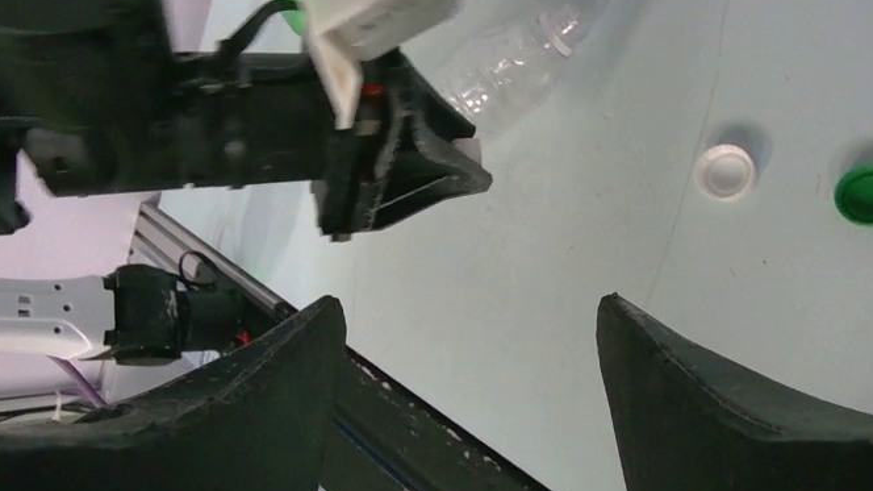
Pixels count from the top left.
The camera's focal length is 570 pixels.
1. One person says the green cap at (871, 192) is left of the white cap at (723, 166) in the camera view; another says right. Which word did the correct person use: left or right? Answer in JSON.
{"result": "right"}
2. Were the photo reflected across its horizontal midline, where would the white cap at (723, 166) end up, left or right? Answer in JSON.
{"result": "right"}
